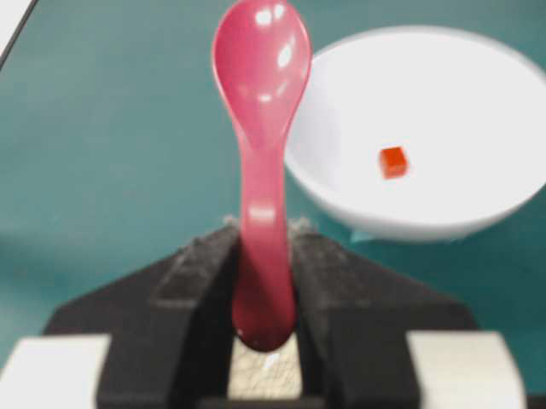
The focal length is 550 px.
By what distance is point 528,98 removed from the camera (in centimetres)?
32.3

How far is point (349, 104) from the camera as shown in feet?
1.209

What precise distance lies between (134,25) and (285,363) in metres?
0.395

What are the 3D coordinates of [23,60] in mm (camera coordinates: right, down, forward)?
(-233, -145, 524)

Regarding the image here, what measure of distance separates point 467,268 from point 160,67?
1.038 ft

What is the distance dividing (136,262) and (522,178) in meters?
0.230

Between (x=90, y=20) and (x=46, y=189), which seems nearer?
(x=46, y=189)

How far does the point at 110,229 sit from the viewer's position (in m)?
0.367

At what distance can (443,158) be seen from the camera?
363mm

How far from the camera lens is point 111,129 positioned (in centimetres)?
43.8

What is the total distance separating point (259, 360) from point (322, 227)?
0.321 ft

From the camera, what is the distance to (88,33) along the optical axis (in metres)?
0.544

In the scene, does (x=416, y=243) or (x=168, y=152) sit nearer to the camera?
(x=416, y=243)

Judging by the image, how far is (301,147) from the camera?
0.326 m

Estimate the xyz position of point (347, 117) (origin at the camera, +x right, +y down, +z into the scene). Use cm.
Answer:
(5.2, -6.4, 36.9)

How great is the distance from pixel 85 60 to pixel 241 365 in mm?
352

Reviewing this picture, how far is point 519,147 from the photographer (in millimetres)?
323

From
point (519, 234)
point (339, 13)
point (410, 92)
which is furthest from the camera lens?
point (339, 13)

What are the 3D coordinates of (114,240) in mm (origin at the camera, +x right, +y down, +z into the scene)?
(-101, 18, 360)

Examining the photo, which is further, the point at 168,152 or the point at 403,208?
the point at 168,152

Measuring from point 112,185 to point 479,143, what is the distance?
0.250 meters

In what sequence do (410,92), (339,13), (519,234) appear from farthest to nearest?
(339,13) > (410,92) > (519,234)

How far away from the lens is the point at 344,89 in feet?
1.189
